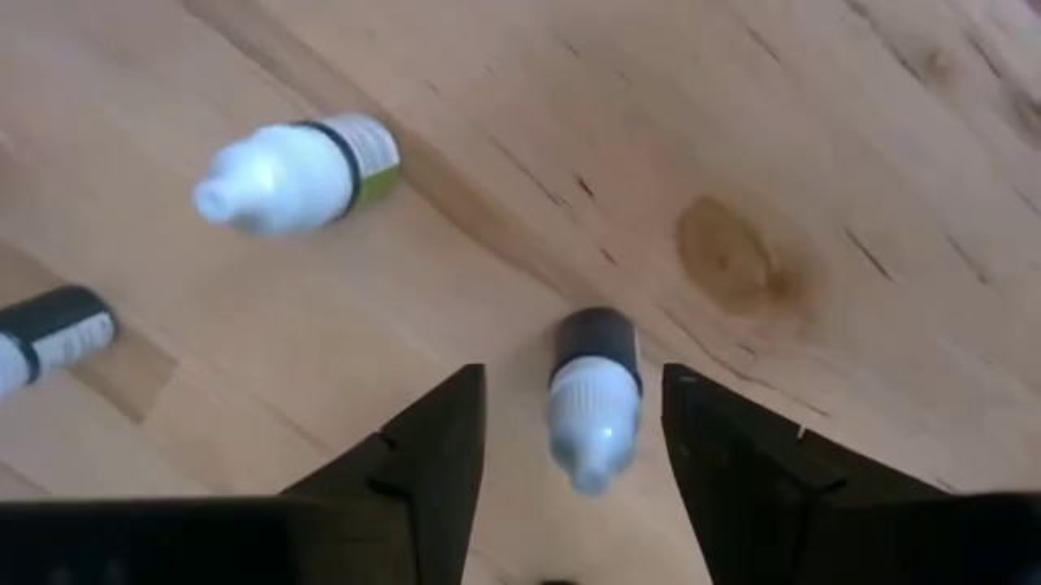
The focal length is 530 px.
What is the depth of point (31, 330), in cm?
12.4
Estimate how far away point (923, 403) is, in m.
0.12
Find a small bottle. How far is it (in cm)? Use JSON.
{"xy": [295, 176], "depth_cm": 8.2}
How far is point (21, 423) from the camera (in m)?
0.16
